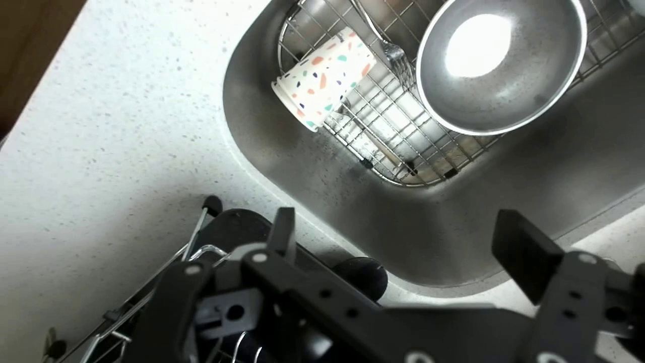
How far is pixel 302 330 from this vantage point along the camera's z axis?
95mm

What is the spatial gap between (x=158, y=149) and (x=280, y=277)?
28.9cm

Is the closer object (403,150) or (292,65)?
(292,65)

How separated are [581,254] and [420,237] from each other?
441 millimetres

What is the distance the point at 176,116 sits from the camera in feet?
1.088

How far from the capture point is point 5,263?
0.426 m

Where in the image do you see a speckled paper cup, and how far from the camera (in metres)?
(327, 78), 0.452 metres

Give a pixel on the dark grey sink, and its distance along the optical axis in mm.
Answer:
(327, 176), 505 mm

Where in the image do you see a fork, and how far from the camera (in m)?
(398, 60), 0.515 m

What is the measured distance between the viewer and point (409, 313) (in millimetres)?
94

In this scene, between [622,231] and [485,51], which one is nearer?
[622,231]

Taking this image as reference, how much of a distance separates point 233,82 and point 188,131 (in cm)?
7.4

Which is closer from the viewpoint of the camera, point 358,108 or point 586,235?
point 586,235

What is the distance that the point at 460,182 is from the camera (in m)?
0.600

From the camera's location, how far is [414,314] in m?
0.094

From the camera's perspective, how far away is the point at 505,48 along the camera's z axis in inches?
19.37

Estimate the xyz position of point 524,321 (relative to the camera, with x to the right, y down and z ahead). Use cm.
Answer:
(4.9, 3.4, 9.1)

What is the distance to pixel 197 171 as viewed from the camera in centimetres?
36.3

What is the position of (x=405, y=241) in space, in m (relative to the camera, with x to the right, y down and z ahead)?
(0.117, 0.085, 0.536)

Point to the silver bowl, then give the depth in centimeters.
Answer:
(499, 96), 50.5 centimeters

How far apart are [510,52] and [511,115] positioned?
83 mm
